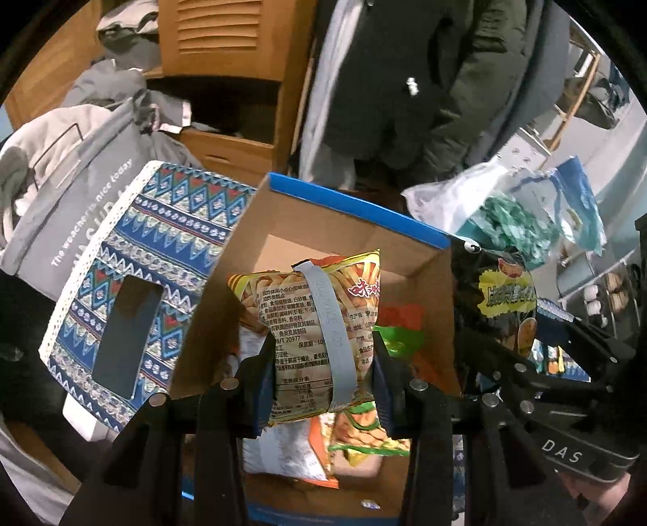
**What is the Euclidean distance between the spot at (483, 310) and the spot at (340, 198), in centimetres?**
That's roughly 18.1 centimetres.

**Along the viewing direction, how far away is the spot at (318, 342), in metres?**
Approximately 0.101 metres.

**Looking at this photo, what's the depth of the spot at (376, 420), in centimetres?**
About 17.3 centimetres from the camera.

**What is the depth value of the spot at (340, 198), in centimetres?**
About 25.2 centimetres.

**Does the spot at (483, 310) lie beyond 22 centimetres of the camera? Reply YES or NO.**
NO.

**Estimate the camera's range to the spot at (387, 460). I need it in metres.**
0.221 metres, roughly.

